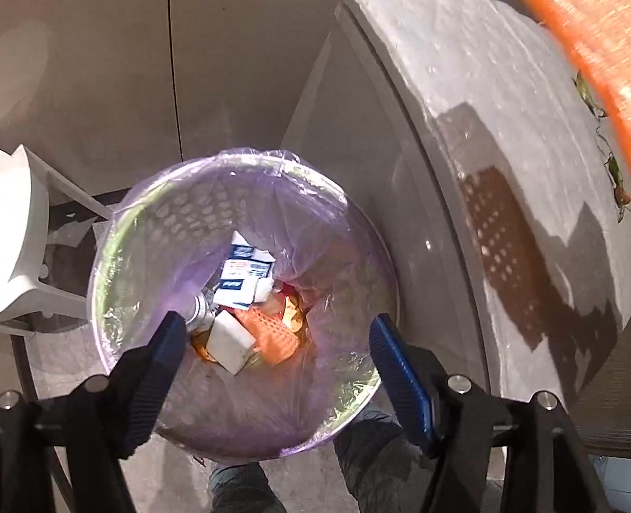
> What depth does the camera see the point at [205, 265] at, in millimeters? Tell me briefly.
Somewhere near 376 mm.
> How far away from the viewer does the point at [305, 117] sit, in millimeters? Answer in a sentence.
I'd say 385 mm.
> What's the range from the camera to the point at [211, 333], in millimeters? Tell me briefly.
Looks like 396 mm.
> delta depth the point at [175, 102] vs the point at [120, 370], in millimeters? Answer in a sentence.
The point at [175, 102] is farther by 363 mm.
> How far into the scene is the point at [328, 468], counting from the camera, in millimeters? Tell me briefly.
Close to 775 mm.
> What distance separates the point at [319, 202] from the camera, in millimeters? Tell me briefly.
About 286 mm from the camera.
